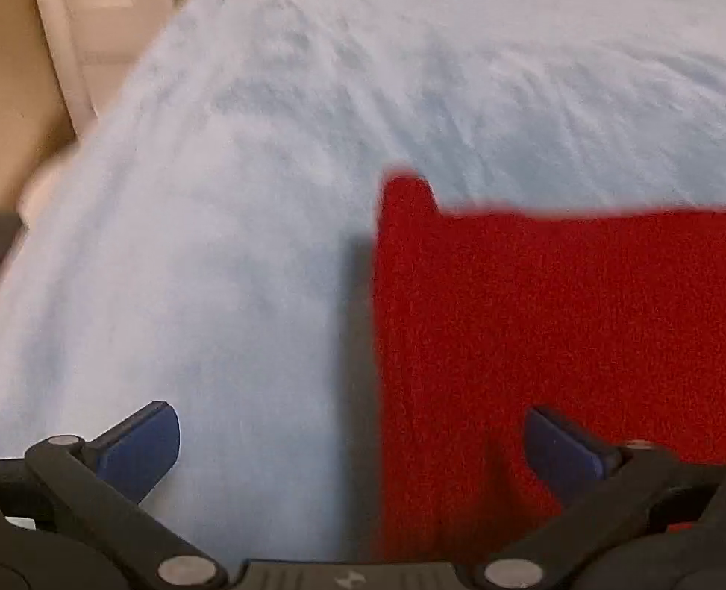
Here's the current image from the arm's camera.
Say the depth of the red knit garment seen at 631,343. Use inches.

8.3 inches

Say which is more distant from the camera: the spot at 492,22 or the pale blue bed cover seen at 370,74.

the spot at 492,22

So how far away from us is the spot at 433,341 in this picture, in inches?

7.7 inches

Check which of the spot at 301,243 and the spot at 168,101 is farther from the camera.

the spot at 168,101

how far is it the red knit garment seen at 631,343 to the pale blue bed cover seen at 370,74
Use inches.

10.7 inches

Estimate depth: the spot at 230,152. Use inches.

12.6 inches

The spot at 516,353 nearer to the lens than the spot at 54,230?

yes

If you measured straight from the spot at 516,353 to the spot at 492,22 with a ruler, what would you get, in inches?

15.6 inches

